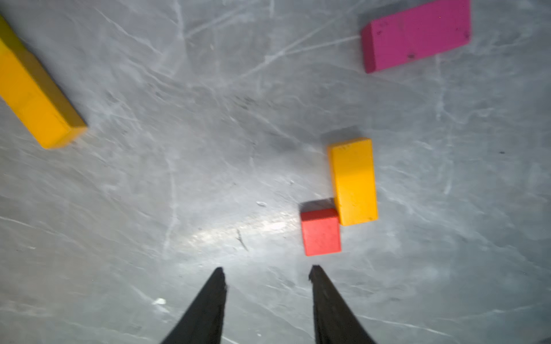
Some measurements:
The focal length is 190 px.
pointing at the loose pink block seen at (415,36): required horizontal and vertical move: Right 9.3 cm, up 10.3 cm
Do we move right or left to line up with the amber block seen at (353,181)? Right
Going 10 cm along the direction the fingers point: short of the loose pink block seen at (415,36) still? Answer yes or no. No
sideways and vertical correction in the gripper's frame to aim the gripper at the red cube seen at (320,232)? Right 4.0 cm, down 2.6 cm
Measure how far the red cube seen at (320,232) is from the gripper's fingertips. Around 7.3 cm
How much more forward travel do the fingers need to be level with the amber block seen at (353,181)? Around 6.4 cm
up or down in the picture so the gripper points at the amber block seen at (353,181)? Up
